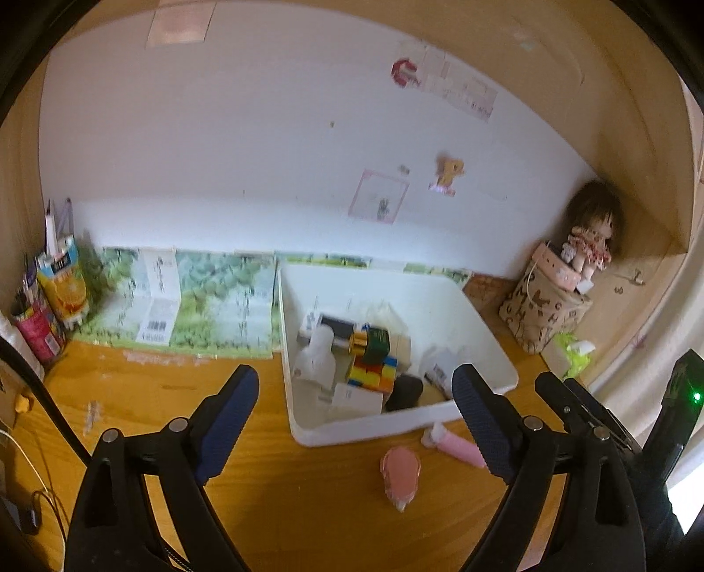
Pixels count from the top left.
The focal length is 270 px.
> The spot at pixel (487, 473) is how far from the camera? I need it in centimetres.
28.2 cm.
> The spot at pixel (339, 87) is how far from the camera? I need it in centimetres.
25.0 cm.
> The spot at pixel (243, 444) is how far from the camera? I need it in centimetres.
25.2 cm.
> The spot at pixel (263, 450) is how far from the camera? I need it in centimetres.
25.5 cm.
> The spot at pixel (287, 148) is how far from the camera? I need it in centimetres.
28.8 cm.
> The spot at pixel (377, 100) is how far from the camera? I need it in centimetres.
26.9 cm.
